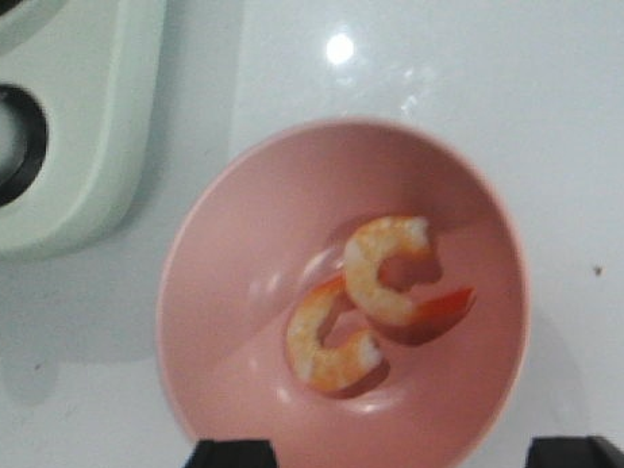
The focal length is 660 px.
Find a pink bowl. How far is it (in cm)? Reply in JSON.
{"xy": [265, 233], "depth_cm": 26.4}
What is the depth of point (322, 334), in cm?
28.0
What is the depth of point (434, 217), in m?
0.261
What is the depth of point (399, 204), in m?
0.265
